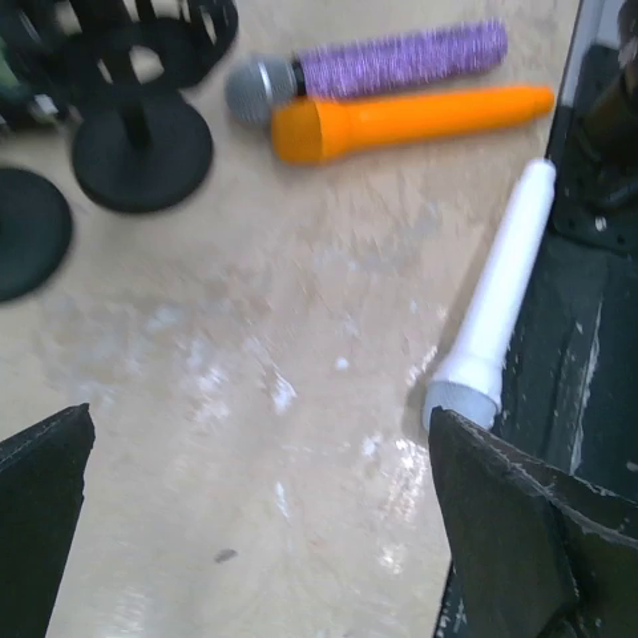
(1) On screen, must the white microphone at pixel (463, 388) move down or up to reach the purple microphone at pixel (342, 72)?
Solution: Up.
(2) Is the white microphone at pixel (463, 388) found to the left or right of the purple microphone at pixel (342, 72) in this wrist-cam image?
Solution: Right.
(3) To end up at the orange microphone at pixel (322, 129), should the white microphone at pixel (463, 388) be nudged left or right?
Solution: Left.
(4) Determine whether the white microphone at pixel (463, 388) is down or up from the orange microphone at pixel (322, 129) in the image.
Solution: Down.
